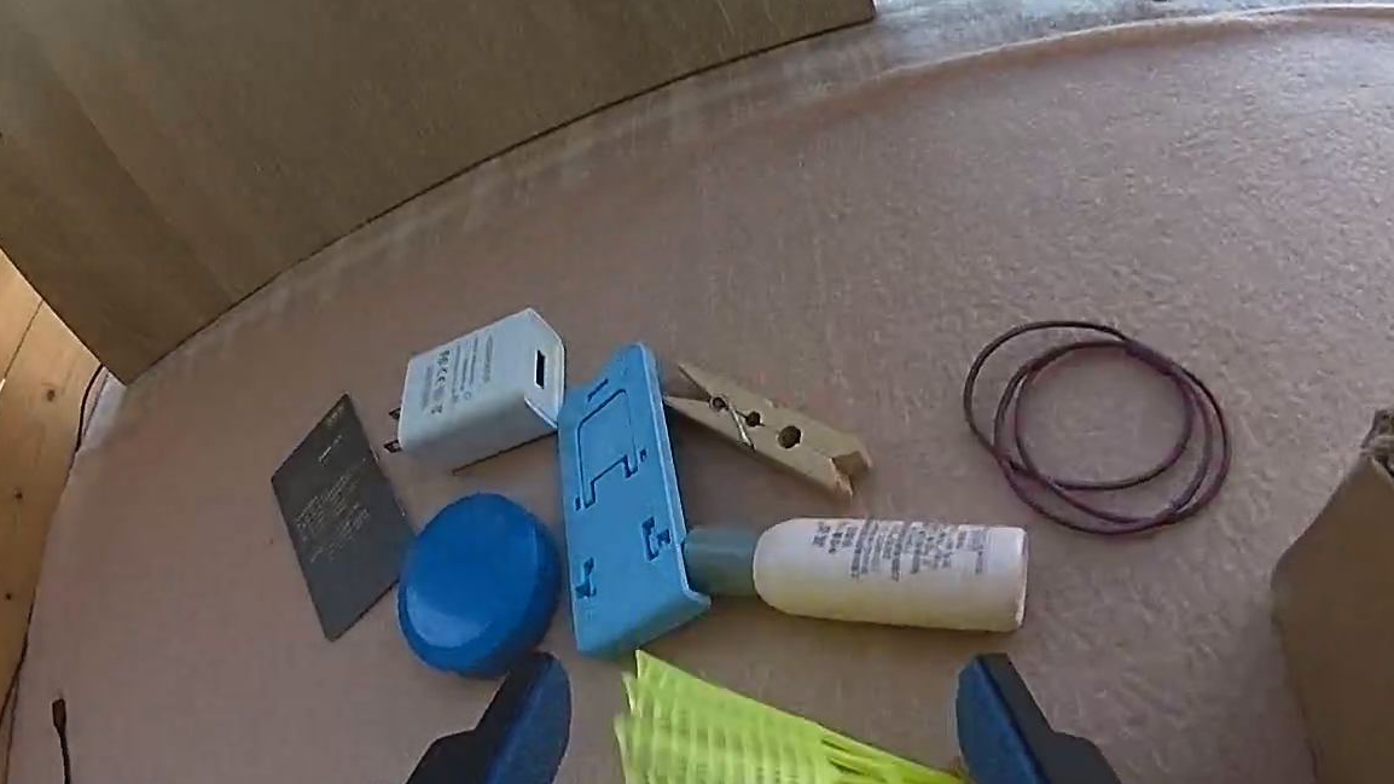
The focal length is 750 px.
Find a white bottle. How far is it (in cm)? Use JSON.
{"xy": [884, 575], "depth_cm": 14.0}
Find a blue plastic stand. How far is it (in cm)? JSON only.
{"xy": [625, 500], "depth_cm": 17.5}
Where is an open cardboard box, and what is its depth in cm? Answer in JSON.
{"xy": [1361, 603], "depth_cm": 8.3}
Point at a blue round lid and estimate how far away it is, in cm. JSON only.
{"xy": [480, 603], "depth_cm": 17.9}
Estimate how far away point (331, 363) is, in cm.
27.9
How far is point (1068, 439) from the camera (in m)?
0.157
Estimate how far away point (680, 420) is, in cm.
19.5
